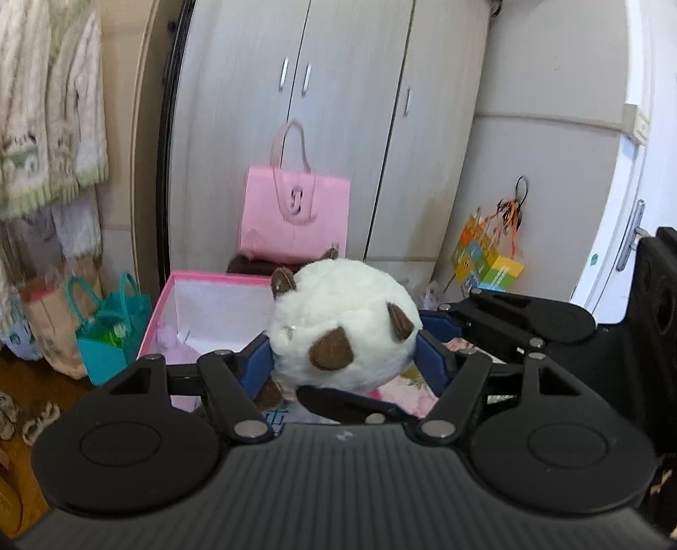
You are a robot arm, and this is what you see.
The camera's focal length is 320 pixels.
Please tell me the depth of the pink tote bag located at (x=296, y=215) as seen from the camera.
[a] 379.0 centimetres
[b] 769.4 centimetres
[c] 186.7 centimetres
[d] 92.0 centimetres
d

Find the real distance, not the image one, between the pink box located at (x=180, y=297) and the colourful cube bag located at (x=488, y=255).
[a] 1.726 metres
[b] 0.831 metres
b

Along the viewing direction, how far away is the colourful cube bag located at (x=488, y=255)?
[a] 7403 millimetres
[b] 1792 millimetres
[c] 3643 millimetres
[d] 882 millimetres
d

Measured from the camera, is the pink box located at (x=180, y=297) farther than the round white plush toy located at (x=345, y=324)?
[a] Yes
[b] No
a

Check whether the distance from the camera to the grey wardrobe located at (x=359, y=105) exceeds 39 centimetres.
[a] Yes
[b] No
a

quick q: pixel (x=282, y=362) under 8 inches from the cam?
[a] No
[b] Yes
b

